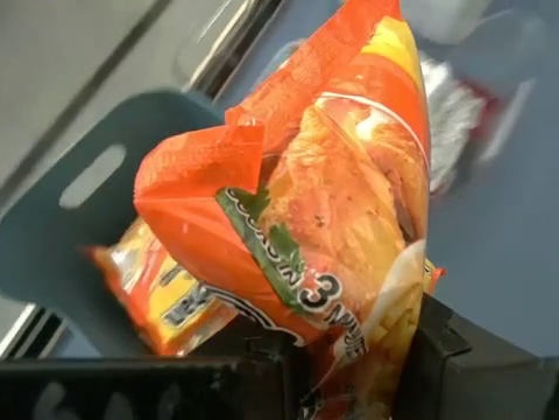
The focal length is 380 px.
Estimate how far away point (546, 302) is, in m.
0.306
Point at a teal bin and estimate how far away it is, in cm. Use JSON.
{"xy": [55, 233], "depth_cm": 28.2}
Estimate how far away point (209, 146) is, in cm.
7.3
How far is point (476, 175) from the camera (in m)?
0.351
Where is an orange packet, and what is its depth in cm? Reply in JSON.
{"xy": [323, 222], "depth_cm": 6.8}
